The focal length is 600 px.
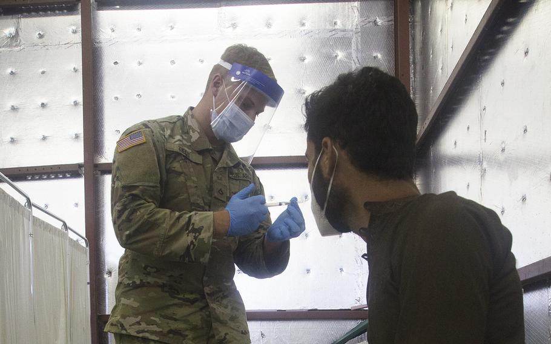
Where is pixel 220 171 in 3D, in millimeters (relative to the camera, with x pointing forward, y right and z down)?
(2109, -192, -3)

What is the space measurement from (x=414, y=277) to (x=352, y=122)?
0.42m

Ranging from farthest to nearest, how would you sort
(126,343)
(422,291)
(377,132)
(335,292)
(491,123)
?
(335,292) > (491,123) > (126,343) > (377,132) > (422,291)

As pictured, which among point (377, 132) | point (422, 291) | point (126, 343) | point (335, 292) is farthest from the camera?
point (335, 292)

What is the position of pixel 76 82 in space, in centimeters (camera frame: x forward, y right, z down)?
(466, -154, -69)

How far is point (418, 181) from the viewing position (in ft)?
14.1

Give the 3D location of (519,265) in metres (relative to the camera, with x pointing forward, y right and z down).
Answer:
(2.13, 0.86, 0.33)

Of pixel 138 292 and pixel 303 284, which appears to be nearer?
pixel 138 292

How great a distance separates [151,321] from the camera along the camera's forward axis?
1859mm

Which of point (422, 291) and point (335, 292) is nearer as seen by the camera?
point (422, 291)

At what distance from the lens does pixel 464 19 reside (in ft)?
9.41

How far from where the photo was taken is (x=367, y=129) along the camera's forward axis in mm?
1307

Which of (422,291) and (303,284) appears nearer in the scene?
(422,291)

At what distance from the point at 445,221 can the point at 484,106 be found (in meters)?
1.61

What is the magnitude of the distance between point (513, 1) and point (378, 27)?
8.27 ft

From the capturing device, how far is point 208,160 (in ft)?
6.92

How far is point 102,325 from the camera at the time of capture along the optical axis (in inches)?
173

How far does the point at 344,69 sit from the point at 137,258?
3028mm

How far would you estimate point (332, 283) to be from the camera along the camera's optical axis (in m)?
4.39

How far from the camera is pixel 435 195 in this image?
1.16 m

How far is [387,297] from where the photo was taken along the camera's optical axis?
113cm

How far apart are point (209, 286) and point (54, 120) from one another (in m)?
3.16

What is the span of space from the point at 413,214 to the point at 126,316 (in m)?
1.09
